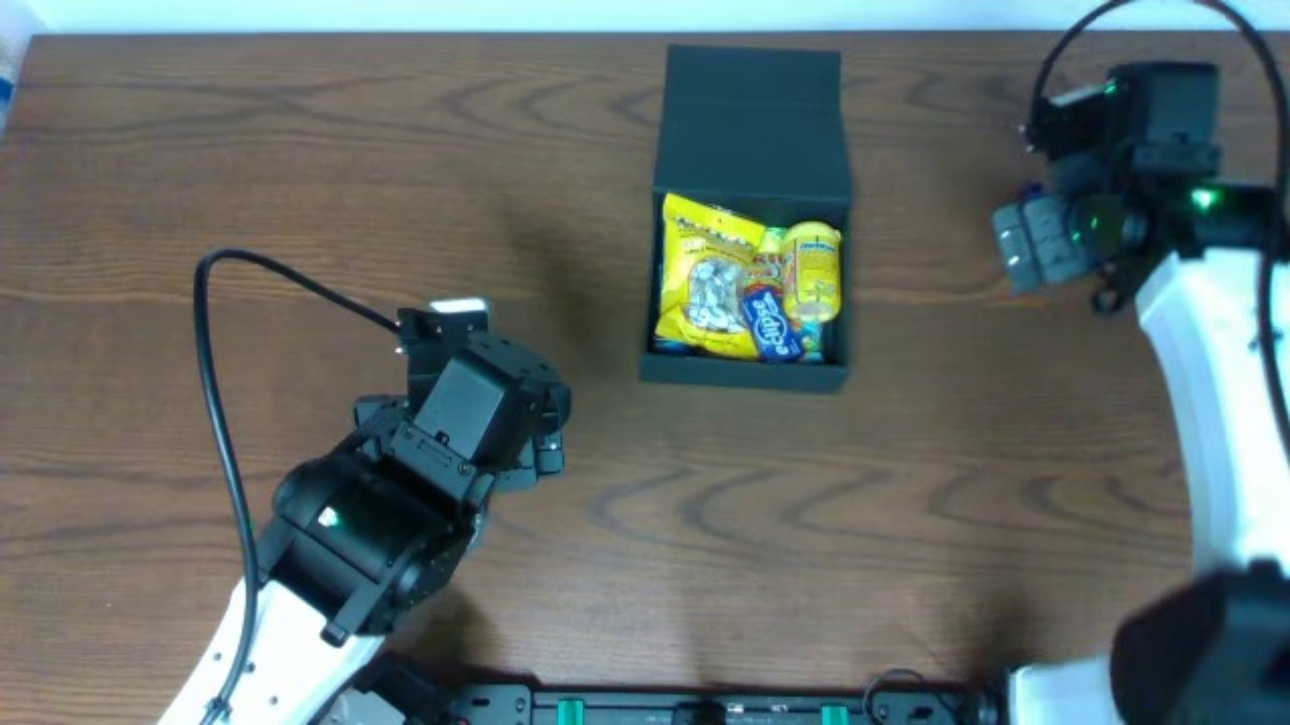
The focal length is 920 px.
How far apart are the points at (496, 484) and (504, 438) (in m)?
0.129
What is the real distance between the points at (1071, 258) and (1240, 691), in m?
0.359
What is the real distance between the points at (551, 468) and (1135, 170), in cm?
41.6
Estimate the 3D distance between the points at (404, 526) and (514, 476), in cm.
18.1
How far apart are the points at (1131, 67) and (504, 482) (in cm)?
47.8
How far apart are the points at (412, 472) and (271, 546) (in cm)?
8.0
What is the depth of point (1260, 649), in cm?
39.9
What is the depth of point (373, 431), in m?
0.624
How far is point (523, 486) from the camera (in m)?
0.620
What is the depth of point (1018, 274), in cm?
72.4
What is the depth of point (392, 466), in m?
0.490
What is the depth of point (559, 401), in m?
0.633
